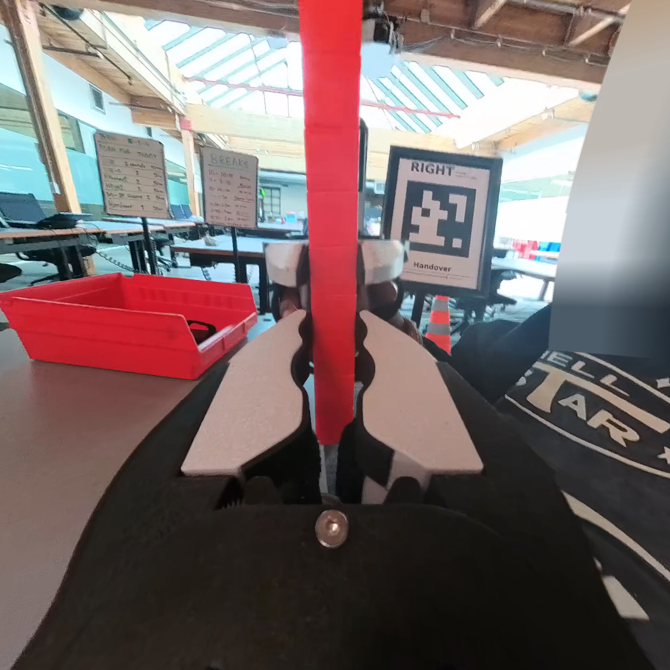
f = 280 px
[request] Say whether point <142, 215> is located less than 0.8m from the camera that shot this. (yes/no)
[reply] no
[request] If I'm looking through this camera, how far away is point <558, 98> (m)?
[reply] 4.16
[request] Estimate the depth separation of point <429, 194> relative to point <288, 381>. Give it in m.
[reply] 0.52
[request] Compute the depth of point <116, 73> in camera coordinates. Give it in m.
[reply] 4.64
[request] From where the camera sits, does point <43, 21> lie nearer than point <318, 368>? (yes/no)
[reply] no
